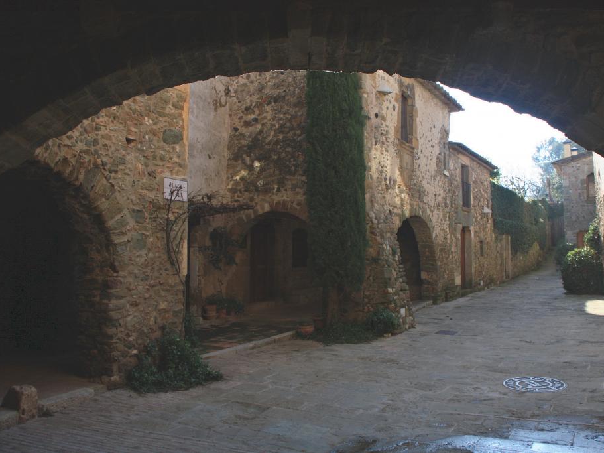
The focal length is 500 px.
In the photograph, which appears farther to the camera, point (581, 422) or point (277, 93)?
point (277, 93)

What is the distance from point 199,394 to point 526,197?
44.6m

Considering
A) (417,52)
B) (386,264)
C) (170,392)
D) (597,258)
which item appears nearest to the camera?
(417,52)

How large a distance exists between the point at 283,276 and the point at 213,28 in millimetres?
11517

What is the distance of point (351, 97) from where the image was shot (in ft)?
33.7

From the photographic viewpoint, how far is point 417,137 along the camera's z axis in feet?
45.2

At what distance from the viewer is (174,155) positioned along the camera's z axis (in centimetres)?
687

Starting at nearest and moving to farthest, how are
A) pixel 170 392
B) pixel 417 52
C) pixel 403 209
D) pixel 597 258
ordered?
1. pixel 417 52
2. pixel 170 392
3. pixel 403 209
4. pixel 597 258

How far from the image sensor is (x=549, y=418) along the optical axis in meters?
4.73

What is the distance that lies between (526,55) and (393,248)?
840 cm

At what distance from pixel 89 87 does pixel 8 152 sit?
736 mm

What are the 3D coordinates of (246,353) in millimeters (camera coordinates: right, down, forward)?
(-892, 2068, 8145)

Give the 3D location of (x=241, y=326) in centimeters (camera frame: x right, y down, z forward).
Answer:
(-127, 209, 1048)

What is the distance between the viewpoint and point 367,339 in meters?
9.40

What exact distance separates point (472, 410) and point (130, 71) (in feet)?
14.7

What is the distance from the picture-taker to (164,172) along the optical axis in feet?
22.0

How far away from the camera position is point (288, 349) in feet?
28.2

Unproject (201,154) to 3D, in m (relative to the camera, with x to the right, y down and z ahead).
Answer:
(-2.16, -1.55, 10.77)

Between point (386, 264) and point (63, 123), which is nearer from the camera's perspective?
point (63, 123)

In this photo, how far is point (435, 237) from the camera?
15.0m

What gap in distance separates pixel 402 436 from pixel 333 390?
174cm

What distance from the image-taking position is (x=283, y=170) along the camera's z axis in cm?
1086

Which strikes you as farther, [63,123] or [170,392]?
[170,392]
